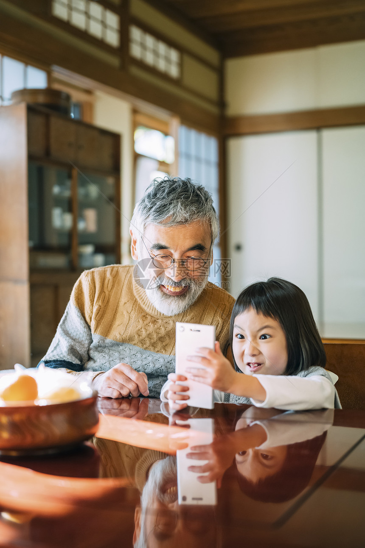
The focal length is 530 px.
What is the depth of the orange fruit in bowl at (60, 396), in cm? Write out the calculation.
Opposite edges: (45, 398), (78, 392)
Actual size: about 4.9 cm
Size in pixels = sqrt((78 - 45)^2 + (398 - 392)^2) = 34 px
Distance = focal length * actual size / size in pixels = 530 * 4.9 / 34 = 76.4 cm
